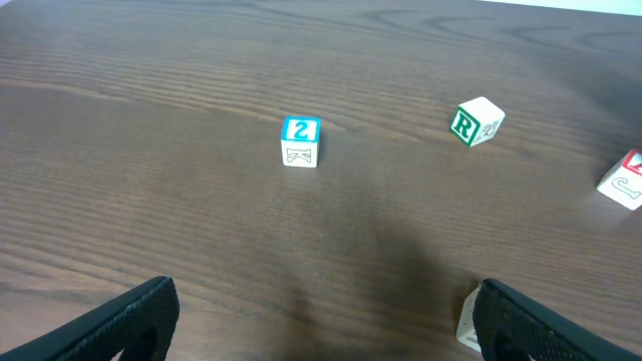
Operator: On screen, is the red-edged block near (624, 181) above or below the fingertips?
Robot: Above.
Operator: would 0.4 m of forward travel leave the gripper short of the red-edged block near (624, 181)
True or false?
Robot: False.
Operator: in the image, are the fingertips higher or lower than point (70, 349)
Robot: Higher.
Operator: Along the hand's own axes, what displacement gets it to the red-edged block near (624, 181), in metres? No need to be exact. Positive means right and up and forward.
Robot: (0.24, -0.04, 0.16)
